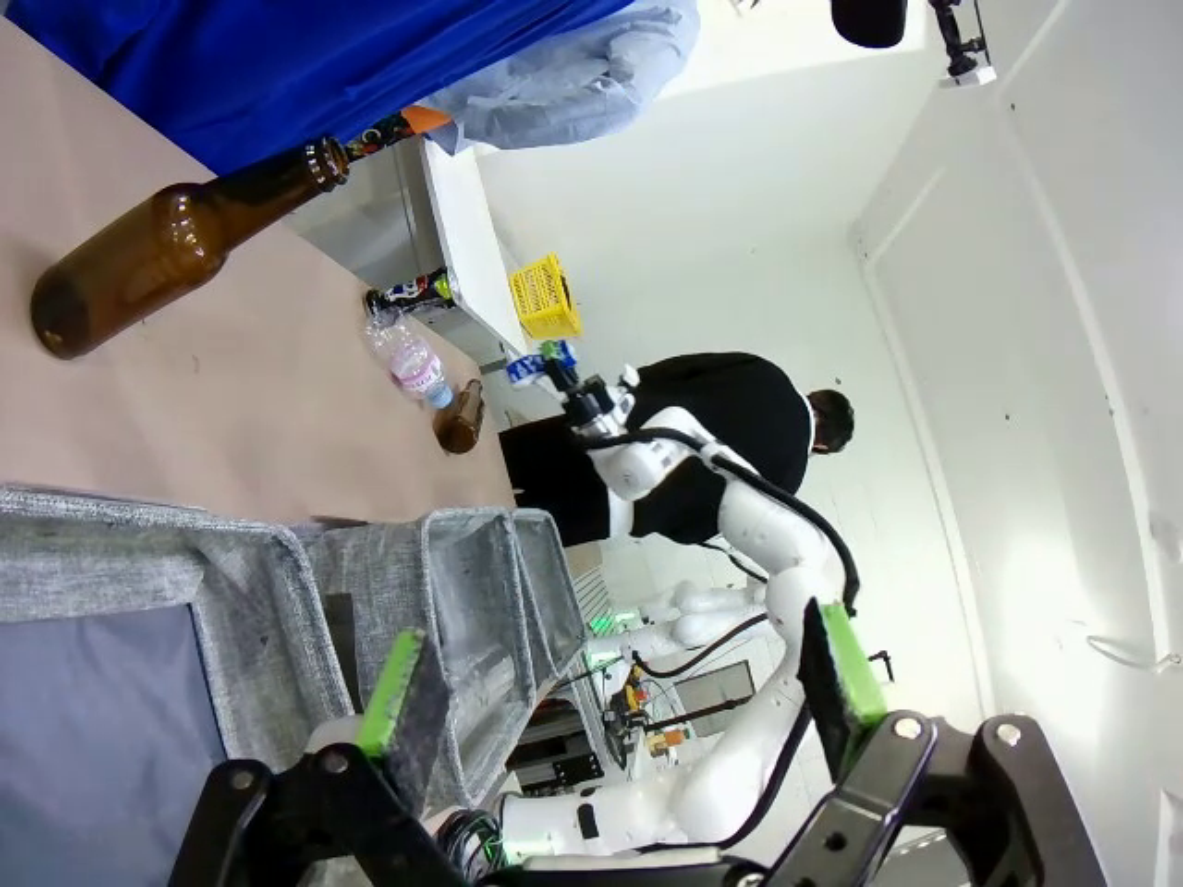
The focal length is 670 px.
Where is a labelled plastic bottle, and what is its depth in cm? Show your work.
Position in the image: (403, 352)
Edge pixels: (392, 374), (429, 346)
Size in pixels = sqrt((429 - 392)**2 + (374 - 346)**2) = 46 px
Physical size ~ 5.6 cm
Distance from the camera = focal length * physical size / size in pixels = 670 * 5.6 / 46 = 81.6 cm
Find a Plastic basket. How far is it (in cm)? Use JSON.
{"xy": [548, 315], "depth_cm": 226.4}
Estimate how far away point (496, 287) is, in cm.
167.3
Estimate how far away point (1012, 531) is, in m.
2.716
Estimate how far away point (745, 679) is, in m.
2.675
